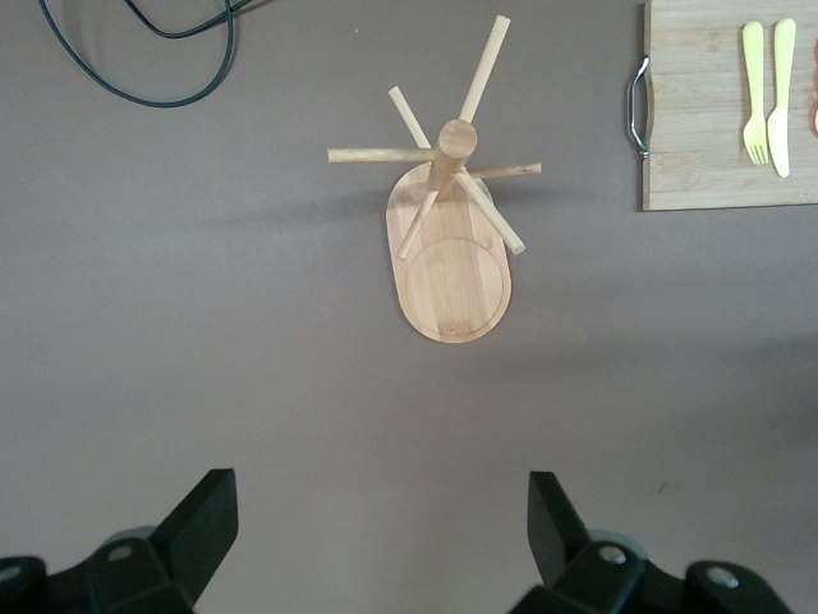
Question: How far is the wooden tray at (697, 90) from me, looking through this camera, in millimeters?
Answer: 570 mm

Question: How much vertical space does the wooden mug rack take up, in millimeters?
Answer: 290 mm

